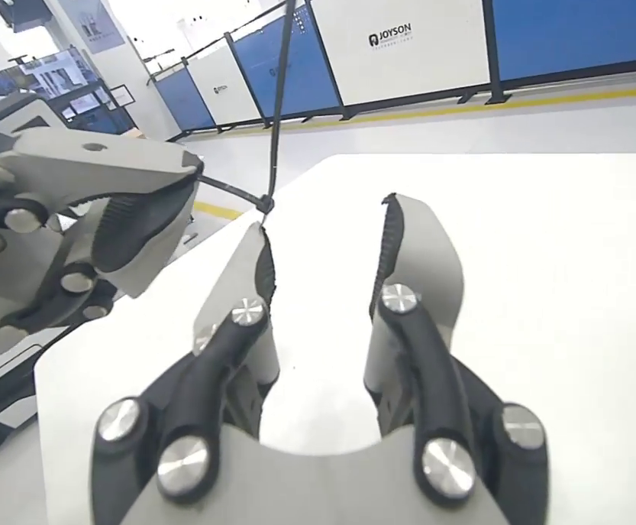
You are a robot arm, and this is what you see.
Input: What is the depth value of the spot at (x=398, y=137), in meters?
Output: 2.285 meters
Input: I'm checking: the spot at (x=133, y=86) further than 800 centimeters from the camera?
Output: Nope
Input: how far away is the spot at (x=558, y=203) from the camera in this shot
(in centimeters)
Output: 32.9 centimeters
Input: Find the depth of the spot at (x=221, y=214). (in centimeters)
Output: 251.8 centimeters
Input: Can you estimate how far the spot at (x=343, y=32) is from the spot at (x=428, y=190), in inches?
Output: 110.8 inches
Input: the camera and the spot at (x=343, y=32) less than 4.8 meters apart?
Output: Yep
